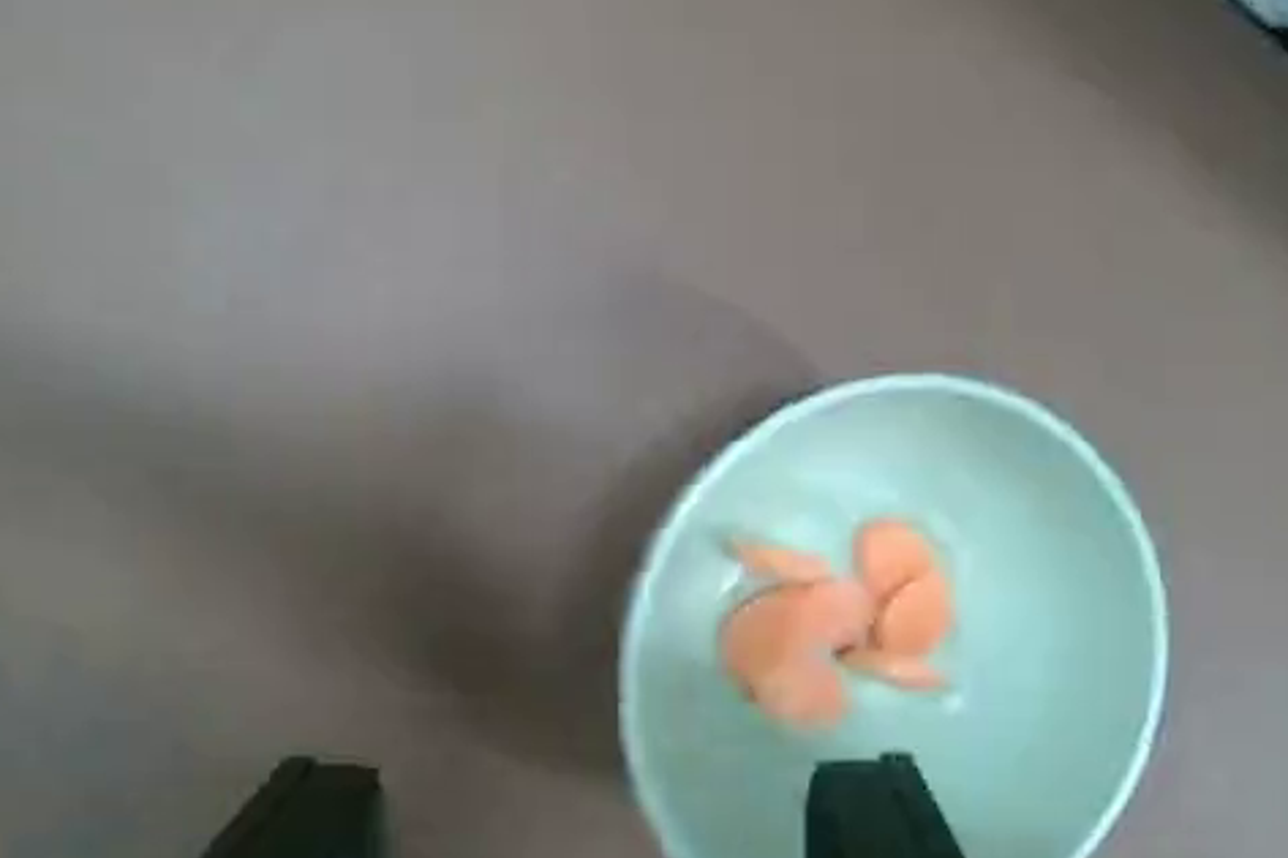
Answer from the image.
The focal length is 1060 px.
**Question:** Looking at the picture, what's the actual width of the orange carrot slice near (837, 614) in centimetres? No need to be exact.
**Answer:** 2 centimeters.

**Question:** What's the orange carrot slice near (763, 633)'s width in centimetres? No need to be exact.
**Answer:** 2 centimeters.

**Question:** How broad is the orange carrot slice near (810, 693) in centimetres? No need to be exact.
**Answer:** 2 centimeters.

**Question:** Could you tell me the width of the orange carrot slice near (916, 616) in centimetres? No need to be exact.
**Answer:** 2 centimeters.

